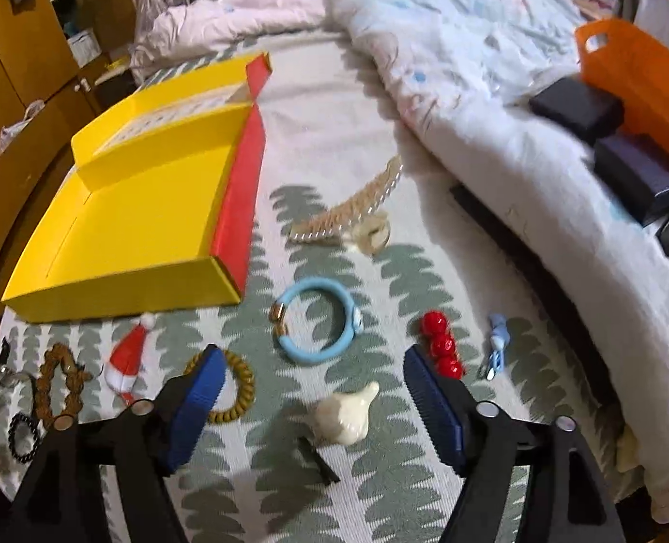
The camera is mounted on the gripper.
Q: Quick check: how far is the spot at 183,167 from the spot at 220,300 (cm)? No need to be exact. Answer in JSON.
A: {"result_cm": 24}
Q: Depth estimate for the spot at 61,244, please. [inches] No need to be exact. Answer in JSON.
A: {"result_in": 12}
